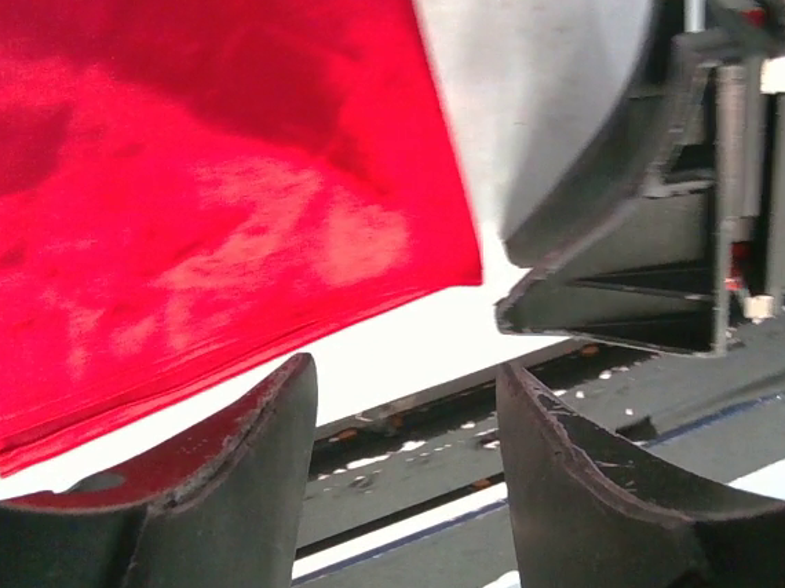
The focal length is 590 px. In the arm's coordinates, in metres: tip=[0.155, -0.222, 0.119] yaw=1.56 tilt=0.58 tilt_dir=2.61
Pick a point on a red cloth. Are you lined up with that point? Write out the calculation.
Red cloth: pixel (145, 190)
Going straight down, the gripper lands at: (323, 254)
Error right in the image ≈ -0.064 m
Error up in the image ≈ 0.030 m
Image right, in the arm's axes = (cos(yaw), sin(yaw)) = (cos(1.56), sin(1.56)) = (0.011, 1.000)
Image up, in the arm's axes = (-sin(yaw), cos(yaw)) = (-1.000, 0.011)
Move = error right × image right + error up × image up = -0.064 × (0.011, 1.000) + 0.030 × (-1.000, 0.011) = (-0.031, -0.064) m
Goal = tip + move = (0.155, -0.222) + (-0.031, -0.064) = (0.124, -0.286) m
Length of the move = √((-0.031)² + (-0.064)²) = 0.071 m
Lined up (within 0.02 m)? 0.071 ≥ 0.02, so no
